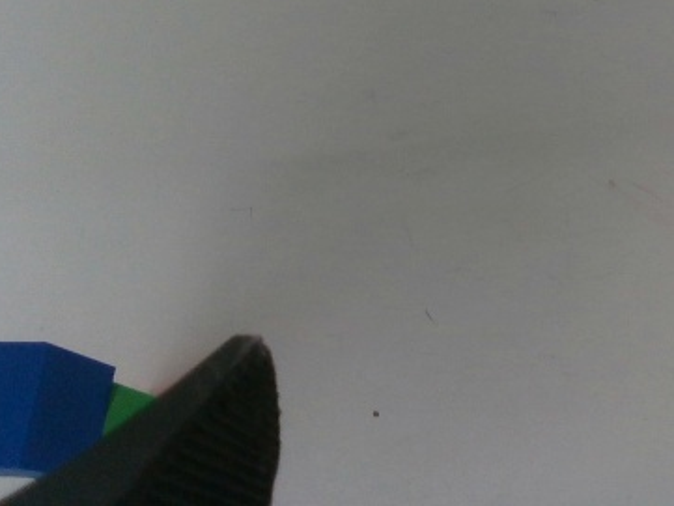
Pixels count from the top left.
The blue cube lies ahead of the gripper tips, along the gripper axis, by 20 centimetres.
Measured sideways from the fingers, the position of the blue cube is 20 centimetres left.
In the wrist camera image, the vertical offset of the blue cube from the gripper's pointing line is 15 centimetres down.
